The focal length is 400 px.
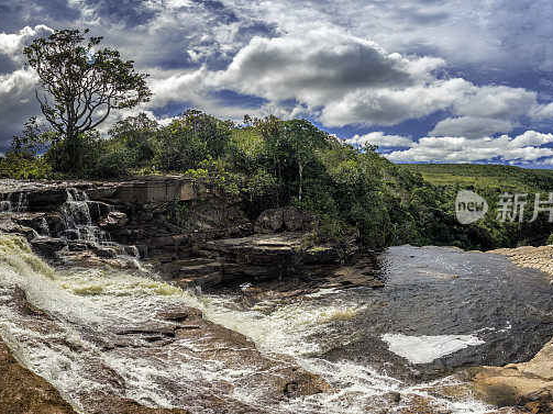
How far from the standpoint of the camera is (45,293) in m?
8.55

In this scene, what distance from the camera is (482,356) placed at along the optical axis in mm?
9725

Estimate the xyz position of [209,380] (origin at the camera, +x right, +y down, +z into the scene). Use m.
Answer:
(-1.14, 2.93, 6.70)

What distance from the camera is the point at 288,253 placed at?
17383 millimetres

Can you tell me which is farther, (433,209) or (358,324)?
(433,209)

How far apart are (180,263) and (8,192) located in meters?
6.81

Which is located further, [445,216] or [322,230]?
[445,216]

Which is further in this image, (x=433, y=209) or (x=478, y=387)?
(x=433, y=209)

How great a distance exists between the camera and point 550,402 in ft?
21.2

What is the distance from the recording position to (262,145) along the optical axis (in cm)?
2378

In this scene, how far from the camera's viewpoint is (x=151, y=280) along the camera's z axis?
12.1 metres

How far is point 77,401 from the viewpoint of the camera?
4.75m

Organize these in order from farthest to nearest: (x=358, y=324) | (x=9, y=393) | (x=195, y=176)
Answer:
(x=195, y=176), (x=358, y=324), (x=9, y=393)

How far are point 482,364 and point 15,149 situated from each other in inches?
1070

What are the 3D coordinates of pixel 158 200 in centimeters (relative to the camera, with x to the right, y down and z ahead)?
(-542, -31, 1811)

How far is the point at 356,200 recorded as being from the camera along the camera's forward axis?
24045mm

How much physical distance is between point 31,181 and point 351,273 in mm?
16095

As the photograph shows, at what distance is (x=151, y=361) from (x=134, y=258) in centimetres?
835

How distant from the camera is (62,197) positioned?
14.9 meters

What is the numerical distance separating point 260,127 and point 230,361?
1899 cm

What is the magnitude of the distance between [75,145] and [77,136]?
691mm

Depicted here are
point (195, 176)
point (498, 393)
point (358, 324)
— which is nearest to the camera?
point (498, 393)

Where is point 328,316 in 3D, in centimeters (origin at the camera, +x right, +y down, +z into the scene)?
(159, 343, 1256)
